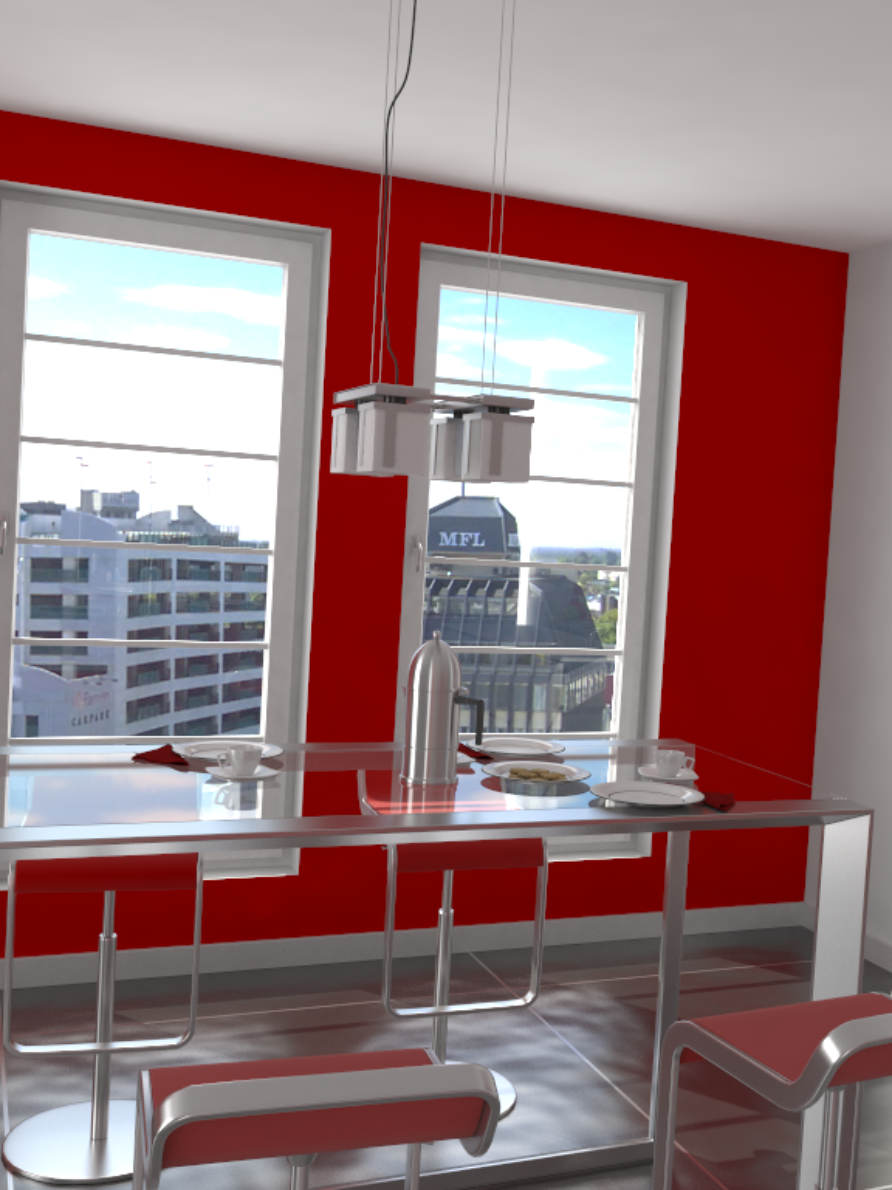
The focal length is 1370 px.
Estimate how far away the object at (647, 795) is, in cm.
255.9
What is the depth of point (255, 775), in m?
2.531
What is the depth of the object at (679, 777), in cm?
278.8
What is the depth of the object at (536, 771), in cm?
271.0
